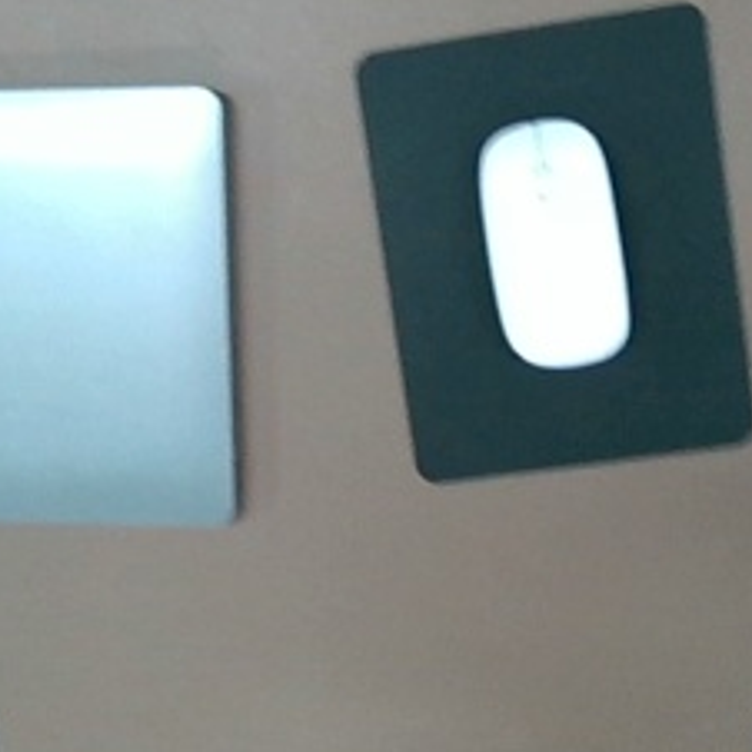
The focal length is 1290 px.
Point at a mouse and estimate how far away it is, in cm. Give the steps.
Pixel: (557, 247)
Endpoints: (534, 120), (572, 366)
Span in pixels = sqrt((572 - 534)^2 + (366 - 120)^2) = 249 px
True span ≈ 11.4 cm
Depth = focal length * true span / span in pixels = 1290 * 11.4 / 249 = 59.1 cm
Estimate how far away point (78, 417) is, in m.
0.63
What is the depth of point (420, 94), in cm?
60.4
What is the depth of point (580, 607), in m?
0.63
